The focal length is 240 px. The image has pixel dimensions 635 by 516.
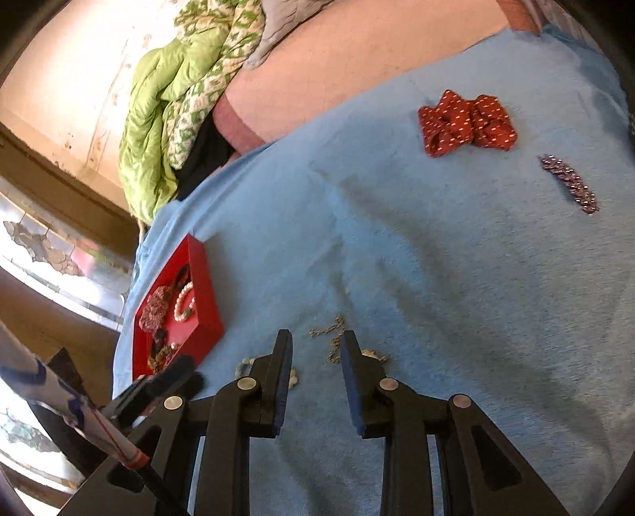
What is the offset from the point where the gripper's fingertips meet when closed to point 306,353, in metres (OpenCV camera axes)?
(-0.006, 0.024, 0.052)

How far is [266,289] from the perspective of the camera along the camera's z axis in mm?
244

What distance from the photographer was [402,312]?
5.80 inches

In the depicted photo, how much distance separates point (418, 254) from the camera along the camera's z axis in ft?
0.516

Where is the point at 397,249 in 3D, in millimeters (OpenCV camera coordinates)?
(61, -18, 170)

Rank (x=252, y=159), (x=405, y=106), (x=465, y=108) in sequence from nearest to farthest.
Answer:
(x=465, y=108) < (x=405, y=106) < (x=252, y=159)

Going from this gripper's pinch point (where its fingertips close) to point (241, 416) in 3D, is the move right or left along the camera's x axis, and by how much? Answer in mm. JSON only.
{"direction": "left", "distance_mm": 24}

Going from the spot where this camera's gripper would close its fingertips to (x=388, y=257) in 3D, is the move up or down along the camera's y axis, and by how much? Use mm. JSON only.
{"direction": "up", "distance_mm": 48}

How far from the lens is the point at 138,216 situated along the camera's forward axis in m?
0.688

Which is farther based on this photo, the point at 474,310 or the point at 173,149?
the point at 173,149

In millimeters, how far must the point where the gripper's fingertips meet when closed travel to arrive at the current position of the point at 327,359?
46

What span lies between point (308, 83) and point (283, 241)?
350 mm

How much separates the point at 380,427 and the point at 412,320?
0.088 m

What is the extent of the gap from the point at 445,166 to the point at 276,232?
0.642 feet

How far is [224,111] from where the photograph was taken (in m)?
0.446

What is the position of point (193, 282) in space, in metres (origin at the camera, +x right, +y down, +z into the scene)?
(-0.156, 0.011, 0.292)

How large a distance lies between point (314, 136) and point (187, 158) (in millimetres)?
430

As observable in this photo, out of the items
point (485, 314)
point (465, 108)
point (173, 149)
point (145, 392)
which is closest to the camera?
point (485, 314)

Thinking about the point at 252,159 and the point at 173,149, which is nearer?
the point at 252,159

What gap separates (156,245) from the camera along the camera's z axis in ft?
1.839

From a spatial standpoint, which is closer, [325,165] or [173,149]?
[325,165]

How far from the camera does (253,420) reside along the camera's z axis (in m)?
0.066

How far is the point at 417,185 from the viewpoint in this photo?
181 mm

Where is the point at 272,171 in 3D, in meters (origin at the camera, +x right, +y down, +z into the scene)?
(-0.067, -0.169, 0.375)

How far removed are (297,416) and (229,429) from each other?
0.386ft

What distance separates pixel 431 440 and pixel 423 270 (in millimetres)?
107

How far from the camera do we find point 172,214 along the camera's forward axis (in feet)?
2.028
